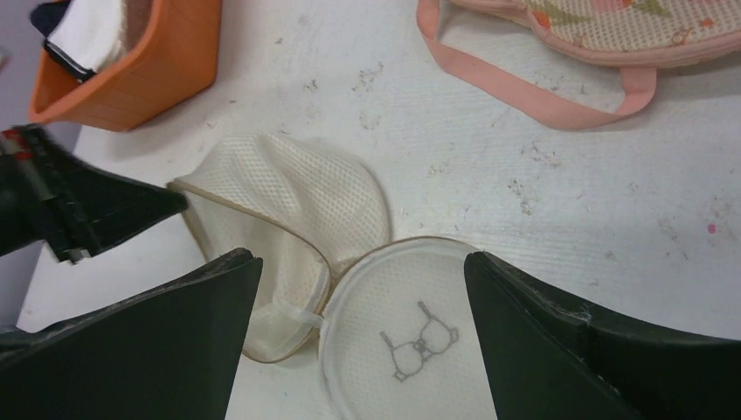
Q1. which way to nudge the arm for the laundry bag @ (287, 199), left or right
Answer in JSON.
A1. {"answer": "left"}

Q2. In this wrist-cam shot, is the pink strap on the left or the right side of the fingers? Answer in JSON.
A2. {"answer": "right"}

Q3. Distance of the laundry bag @ (287, 199) from the lens? Use cm. Answer in JSON.
A3. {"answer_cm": 30.6}

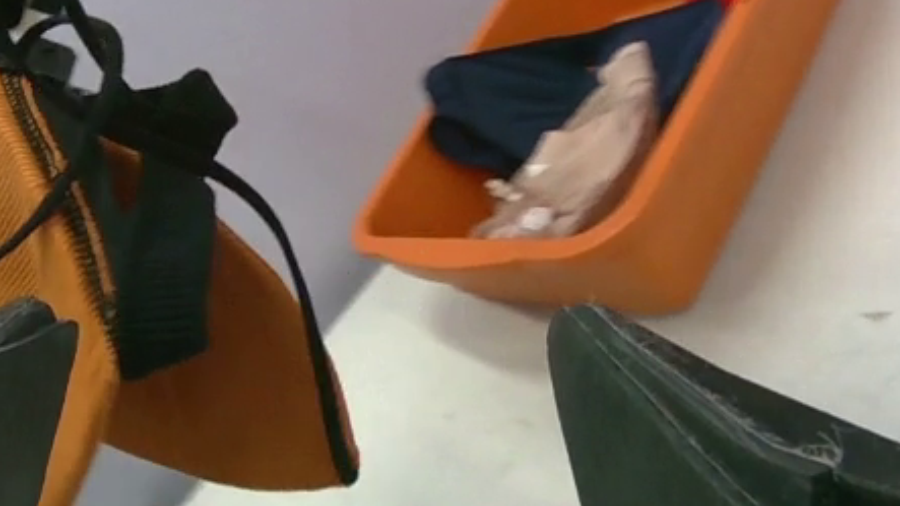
Q4. which way to nudge the arm for the zip @ (11, 78), left or right
Answer in JSON.
A4. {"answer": "left"}

Q5. Distance of the zip @ (11, 78) from the lens? Use cm. Answer in JSON.
A5. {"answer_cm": 23.4}

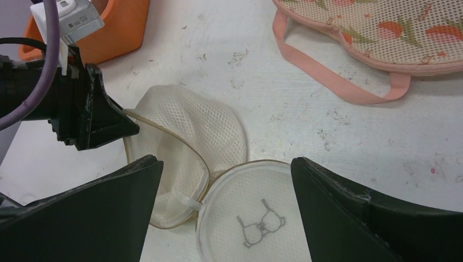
Q6. which way to nudge the arm for the pink strap, left or right
Answer in JSON.
A6. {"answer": "right"}

Q7. Distance of the pink strap from the lens? Use cm. Answer in JSON.
A7. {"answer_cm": 28.4}

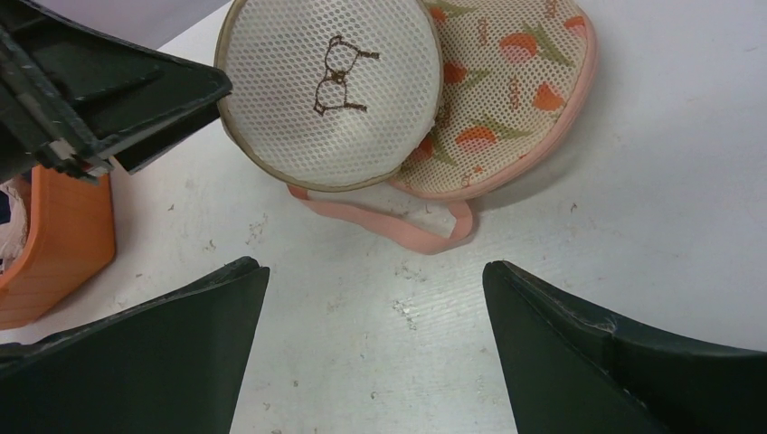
Q8. Distance of the pink strap from the lens? Use cm. Answer in JSON.
A8. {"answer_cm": 33.5}

